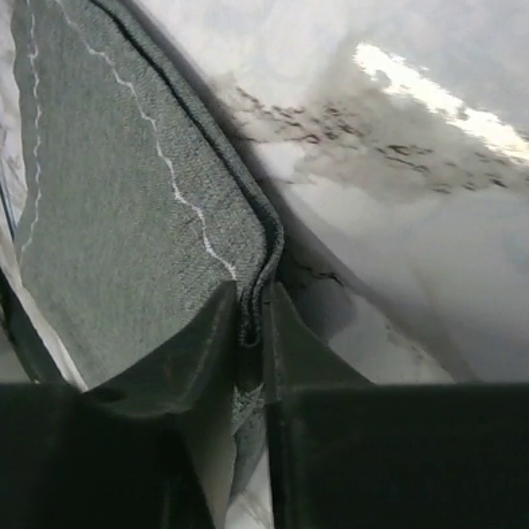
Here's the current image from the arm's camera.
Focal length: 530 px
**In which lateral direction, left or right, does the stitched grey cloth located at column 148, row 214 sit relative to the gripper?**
left

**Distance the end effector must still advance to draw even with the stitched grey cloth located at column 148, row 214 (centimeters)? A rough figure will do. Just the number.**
7

